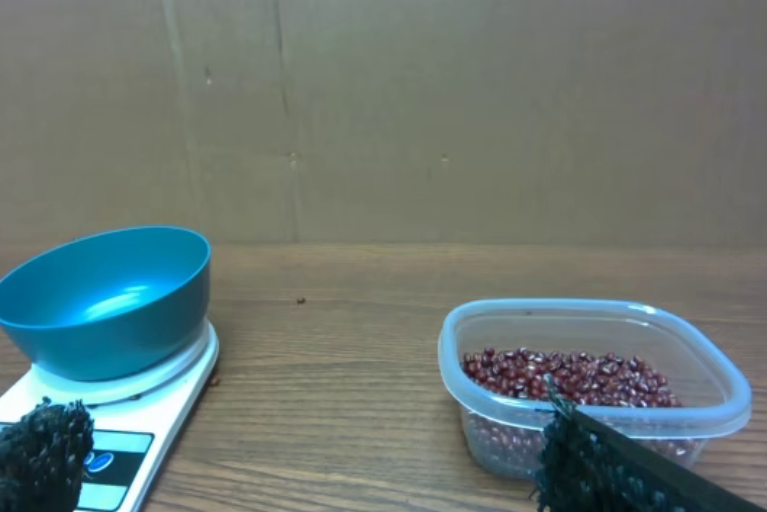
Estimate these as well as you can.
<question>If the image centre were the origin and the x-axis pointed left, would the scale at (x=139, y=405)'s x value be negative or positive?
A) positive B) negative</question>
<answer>A</answer>
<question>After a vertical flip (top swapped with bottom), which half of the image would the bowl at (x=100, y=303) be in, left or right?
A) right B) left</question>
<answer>B</answer>
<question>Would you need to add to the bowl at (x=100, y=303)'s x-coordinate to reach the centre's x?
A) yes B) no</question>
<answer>A</answer>
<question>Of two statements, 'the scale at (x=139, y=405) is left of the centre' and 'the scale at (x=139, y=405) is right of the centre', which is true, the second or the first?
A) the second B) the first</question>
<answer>B</answer>
